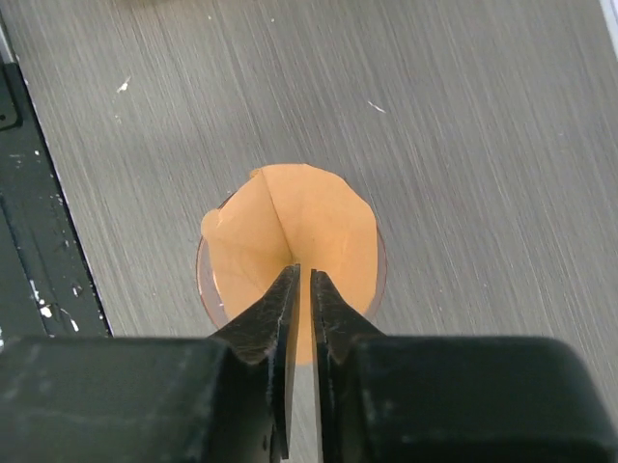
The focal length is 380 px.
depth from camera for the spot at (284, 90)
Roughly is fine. Looks like 44 cm.
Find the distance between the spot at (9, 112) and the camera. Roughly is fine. About 41 cm.
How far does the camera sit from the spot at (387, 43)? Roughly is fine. Roughly 46 cm.
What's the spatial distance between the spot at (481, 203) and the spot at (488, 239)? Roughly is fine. Straight line: 5 cm.
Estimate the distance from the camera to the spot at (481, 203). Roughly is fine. Maybe 47 cm.
